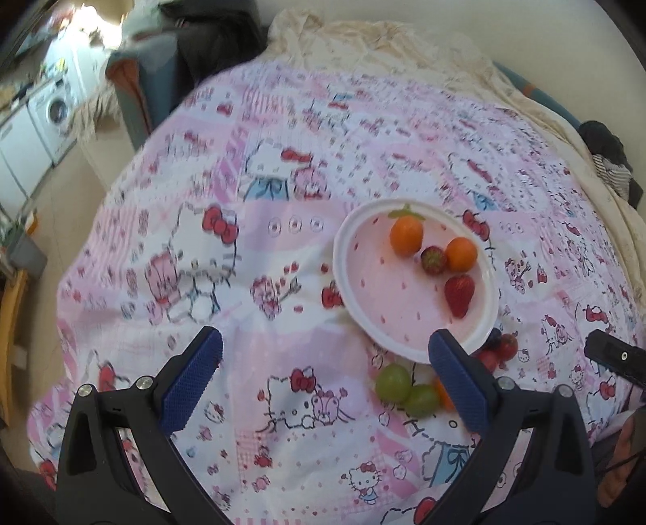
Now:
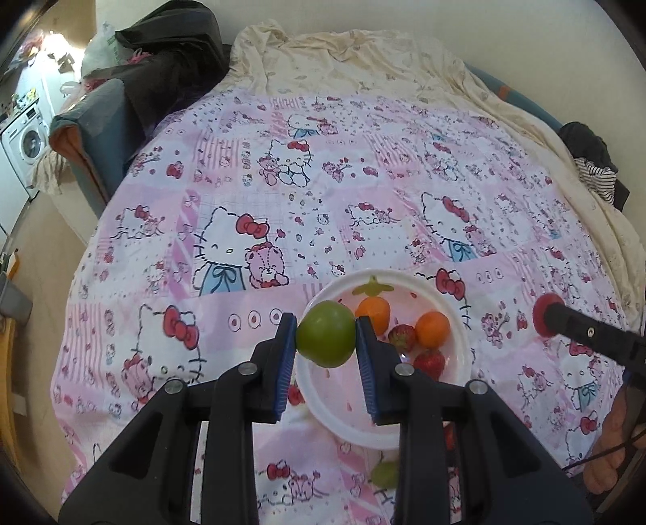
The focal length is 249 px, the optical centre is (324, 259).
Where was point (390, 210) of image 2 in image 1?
[421, 162]
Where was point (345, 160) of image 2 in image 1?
[380, 121]
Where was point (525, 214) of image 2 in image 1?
[544, 191]
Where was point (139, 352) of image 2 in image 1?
[170, 248]
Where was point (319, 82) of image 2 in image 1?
[354, 64]
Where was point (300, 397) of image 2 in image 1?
[336, 299]
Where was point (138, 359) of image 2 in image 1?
[167, 255]
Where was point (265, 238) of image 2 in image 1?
[308, 164]
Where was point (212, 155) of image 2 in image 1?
[259, 103]
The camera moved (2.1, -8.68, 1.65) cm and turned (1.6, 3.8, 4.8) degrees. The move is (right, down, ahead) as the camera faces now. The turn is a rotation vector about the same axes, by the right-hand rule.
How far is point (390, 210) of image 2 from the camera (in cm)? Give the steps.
Match in image 1: (421, 162)
Lens distortion: too large to triangulate
Depth by eye ≈ 36.2 cm
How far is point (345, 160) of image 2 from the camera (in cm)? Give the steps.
Match in image 1: (380, 121)
Lens distortion: too large to triangulate
Depth by eye ≈ 41.9 cm
